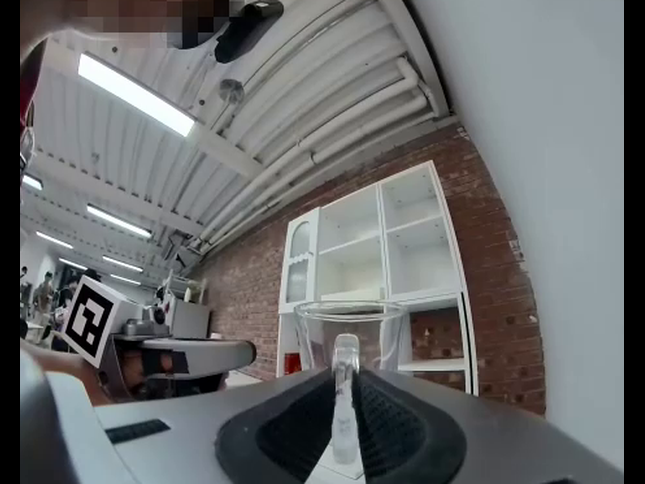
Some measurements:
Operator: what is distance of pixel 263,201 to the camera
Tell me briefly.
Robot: About 2.207 m.
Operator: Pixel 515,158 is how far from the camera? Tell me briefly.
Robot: Close to 0.525 m.
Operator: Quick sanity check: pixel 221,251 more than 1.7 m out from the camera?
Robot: yes
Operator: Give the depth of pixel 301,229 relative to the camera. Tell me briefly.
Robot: Somewhere near 1.327 m.
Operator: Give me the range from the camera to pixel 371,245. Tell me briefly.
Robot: Roughly 0.991 m from the viewpoint.
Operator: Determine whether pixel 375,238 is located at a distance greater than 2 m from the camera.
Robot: no
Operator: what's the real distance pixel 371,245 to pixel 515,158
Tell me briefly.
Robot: About 0.754 m, straight-line.
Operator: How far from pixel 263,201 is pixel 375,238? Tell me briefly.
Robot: Close to 1.631 m.
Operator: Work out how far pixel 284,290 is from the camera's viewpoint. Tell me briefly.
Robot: About 1.192 m from the camera.
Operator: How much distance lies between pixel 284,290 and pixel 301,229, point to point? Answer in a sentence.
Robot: The distance is about 0.417 m.
